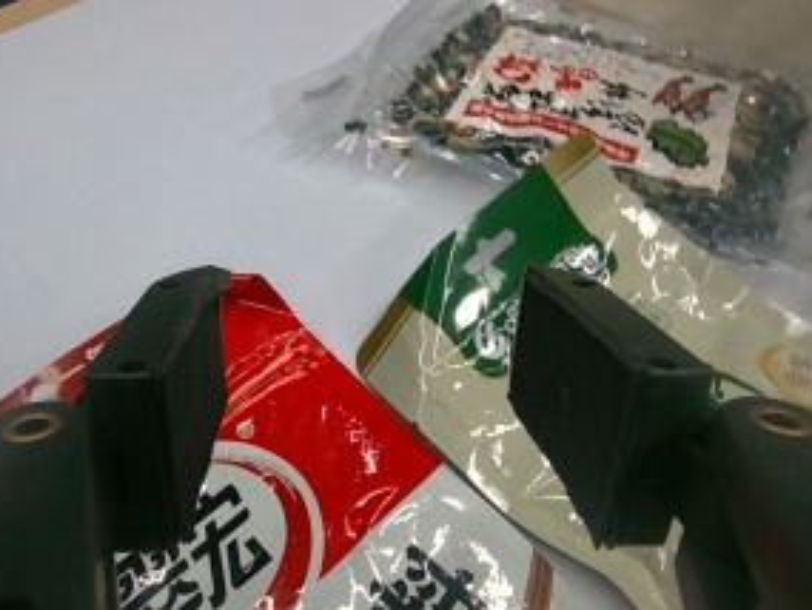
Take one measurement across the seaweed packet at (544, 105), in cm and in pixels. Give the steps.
Real span ≈ 21.7 cm
Edge pixels: (351, 57), (790, 166)
Span in pixels = √((790 − 351)² + (166 − 57)²) = 452 px
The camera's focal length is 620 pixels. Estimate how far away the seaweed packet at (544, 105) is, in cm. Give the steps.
Distance = focal length × real span ÷ span in pixels = 620 × 21.7 ÷ 452 = 29.8 cm
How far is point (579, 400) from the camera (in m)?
0.090
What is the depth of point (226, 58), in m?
0.343
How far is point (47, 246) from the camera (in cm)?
25.3
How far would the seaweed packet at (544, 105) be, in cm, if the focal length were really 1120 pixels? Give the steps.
Distance = focal length × real span ÷ span in pixels = 1120 × 21.7 ÷ 452 = 53.8 cm
